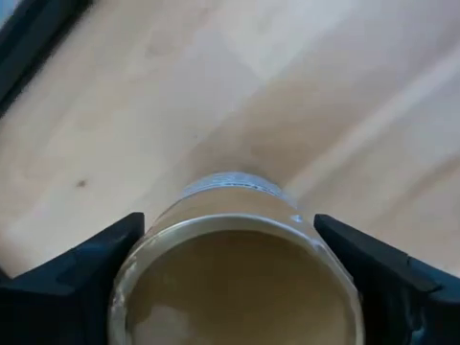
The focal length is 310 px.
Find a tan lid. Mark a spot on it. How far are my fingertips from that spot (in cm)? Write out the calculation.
Where the fingertips would meet: pixel (229, 230), depth ≈ 11.0 cm
Tan lid: pixel (233, 278), depth ≈ 8.4 cm
Ahead = object depth - fingertip depth = 8.4 - 11.0 = -2.6 cm
Right of the fingertips ≈ -0.1 cm
Down from the fingertips ≈ 0.9 cm
Distance = √(ahead² + right² + down²) = √((-2.6)² + (-0.1)² + 0.9²) = 2.8 cm
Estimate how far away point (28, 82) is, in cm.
18.4
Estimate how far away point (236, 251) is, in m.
0.083
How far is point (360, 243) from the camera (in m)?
0.079
